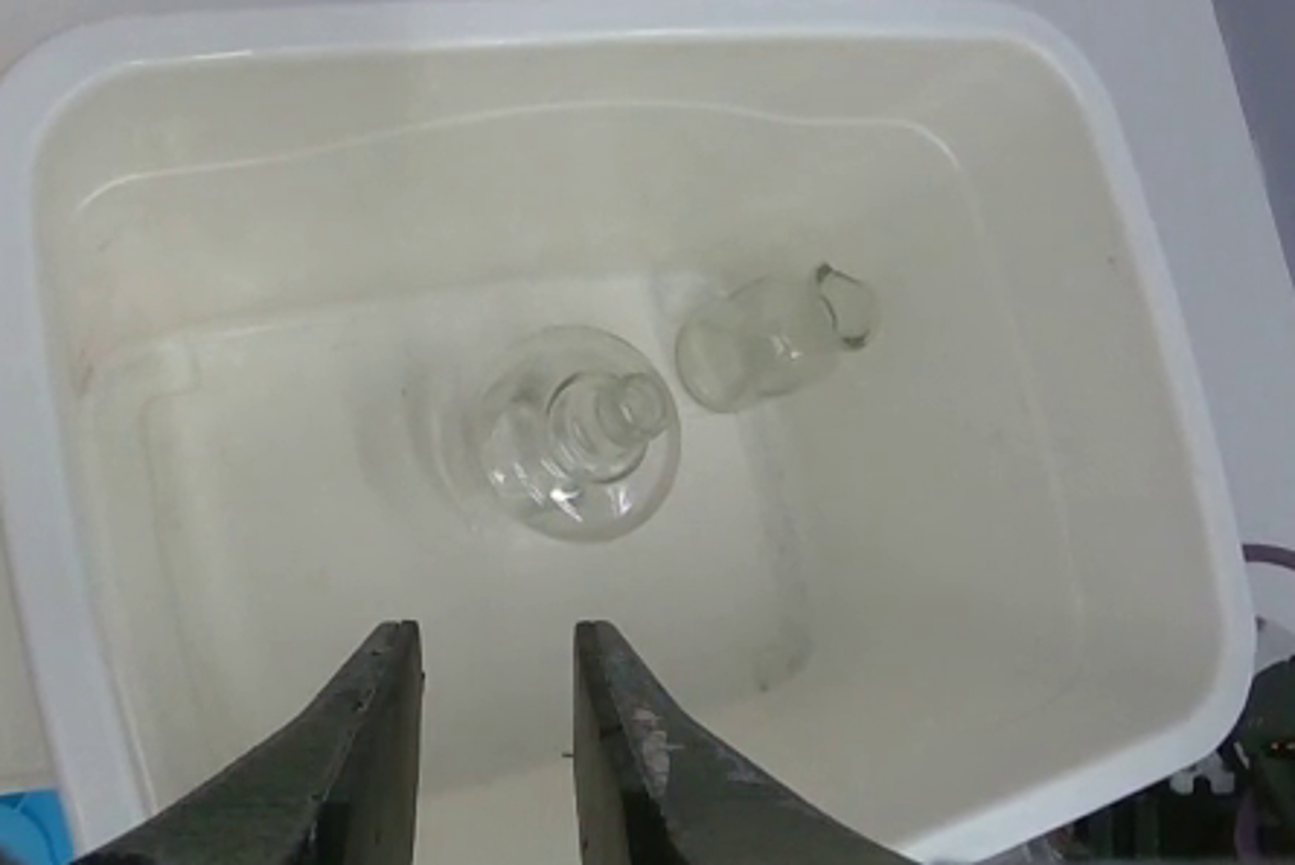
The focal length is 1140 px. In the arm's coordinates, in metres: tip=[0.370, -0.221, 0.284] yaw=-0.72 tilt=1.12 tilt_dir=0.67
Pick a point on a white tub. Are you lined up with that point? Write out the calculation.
White tub: at (941, 581)
Where the gripper would land, going straight down: (229, 703)
Gap right in the image ≈ 0.250 m
Gap up in the image ≈ 0.044 m
Image right, in the arm's axes = (cos(yaw), sin(yaw)) = (cos(-0.72), sin(-0.72)) = (0.752, -0.659)
Image up, in the arm's axes = (-sin(yaw), cos(yaw)) = (0.659, 0.752)
Move = gap right * image right + gap up * image up = 0.250 * (0.752, -0.659) + 0.044 * (0.659, 0.752) = (0.217, -0.132) m
Target = tip + move = (0.370, -0.221) + (0.217, -0.132) = (0.587, -0.353) m
Length of the move = sqrt(0.217^2 + (-0.132)^2) = 0.254 m
Lined up (within 0.02 m)? 0.254 >= 0.02, so no
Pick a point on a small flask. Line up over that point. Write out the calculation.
Small flask: at (778, 333)
Where the gripper would land, going straight down: (229, 703)
Gap right in the image ≈ 0.189 m
Gap up in the image ≈ 0.136 m
Image right, in the arm's axes = (cos(yaw), sin(yaw)) = (cos(-0.72), sin(-0.72)) = (0.752, -0.659)
Image up, in the arm's axes = (-sin(yaw), cos(yaw)) = (0.659, 0.752)
Move = gap right * image right + gap up * image up = 0.189 * (0.752, -0.659) + 0.136 * (0.659, 0.752) = (0.232, -0.022) m
Target = tip + move = (0.370, -0.221) + (0.232, -0.022) = (0.602, -0.243) m
Length of the move = sqrt(0.232^2 + (-0.022)^2) = 0.233 m
Lined up before moving (within 0.02 m)? 0.233 >= 0.02, so no
